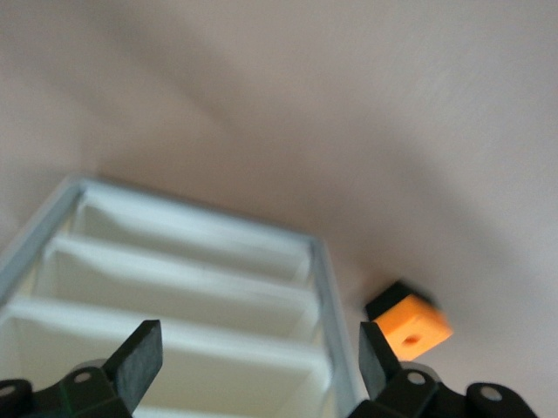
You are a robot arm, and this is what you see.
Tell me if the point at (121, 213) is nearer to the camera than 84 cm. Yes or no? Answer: Yes
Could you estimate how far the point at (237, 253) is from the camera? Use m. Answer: Depth: 0.396 m.
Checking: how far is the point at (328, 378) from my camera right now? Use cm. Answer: Depth: 28.8 cm.
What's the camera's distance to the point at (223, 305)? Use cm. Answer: Roughly 34.7 cm from the viewpoint.
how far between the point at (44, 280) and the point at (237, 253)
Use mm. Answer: About 188 mm, straight-line.
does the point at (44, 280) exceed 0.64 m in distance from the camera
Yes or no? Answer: No
